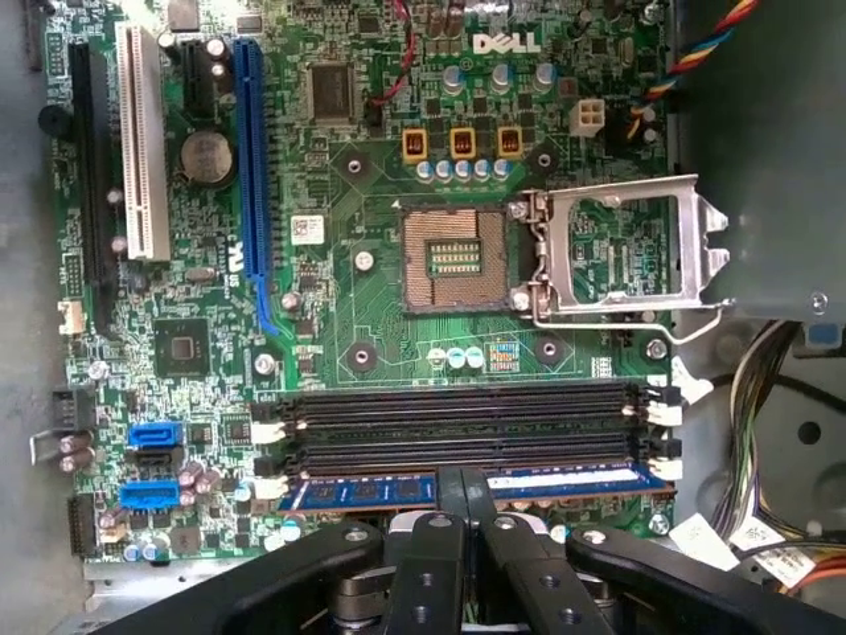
Is the open processor socket narrow enough to fit between gripper fingers opened all the way to 3.5 inches?
Answer: Yep
Toward the open processor socket in the image: is the ram moved up or down?
Answer: Up
